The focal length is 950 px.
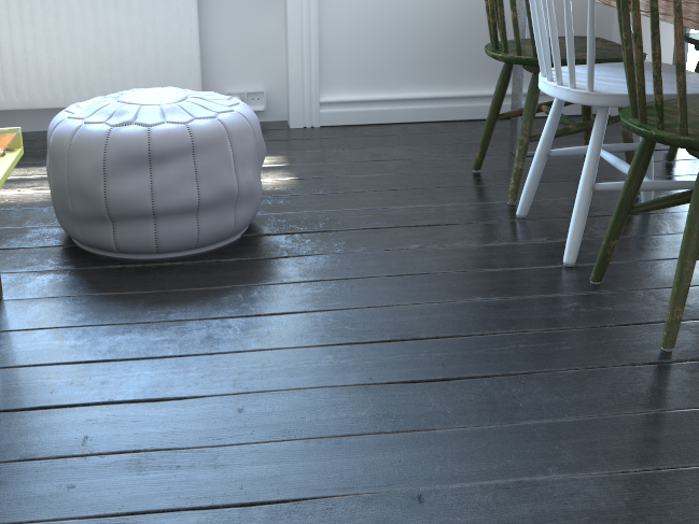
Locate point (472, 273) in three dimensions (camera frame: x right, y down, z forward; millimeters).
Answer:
(306, 28, 2394)

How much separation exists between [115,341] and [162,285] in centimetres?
31

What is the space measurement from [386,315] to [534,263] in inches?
20.0

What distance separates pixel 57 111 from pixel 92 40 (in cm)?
36

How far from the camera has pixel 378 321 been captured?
214 centimetres

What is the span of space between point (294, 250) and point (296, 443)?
3.06 ft

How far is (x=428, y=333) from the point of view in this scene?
6.85 ft

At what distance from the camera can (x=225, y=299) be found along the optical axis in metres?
2.25

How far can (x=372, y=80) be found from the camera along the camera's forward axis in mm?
3813

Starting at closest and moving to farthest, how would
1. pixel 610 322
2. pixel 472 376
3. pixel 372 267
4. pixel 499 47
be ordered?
pixel 472 376 → pixel 610 322 → pixel 372 267 → pixel 499 47

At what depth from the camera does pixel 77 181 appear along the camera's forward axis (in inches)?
94.4

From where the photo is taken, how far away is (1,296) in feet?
7.40

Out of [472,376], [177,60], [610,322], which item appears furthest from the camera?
[177,60]

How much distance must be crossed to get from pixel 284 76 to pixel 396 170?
2.89ft

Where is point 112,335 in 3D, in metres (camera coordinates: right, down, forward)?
(-0.52, 0.16, 2.08)

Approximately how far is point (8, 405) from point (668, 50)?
294 centimetres

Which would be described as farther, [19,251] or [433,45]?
[433,45]

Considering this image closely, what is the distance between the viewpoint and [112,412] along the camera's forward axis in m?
1.78

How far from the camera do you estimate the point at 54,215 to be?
282cm

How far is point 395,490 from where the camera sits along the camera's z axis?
156 centimetres

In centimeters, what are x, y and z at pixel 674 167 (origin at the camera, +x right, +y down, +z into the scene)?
(111, -33, 326)

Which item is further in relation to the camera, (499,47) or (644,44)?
(644,44)

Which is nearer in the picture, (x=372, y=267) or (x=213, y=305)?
(x=213, y=305)
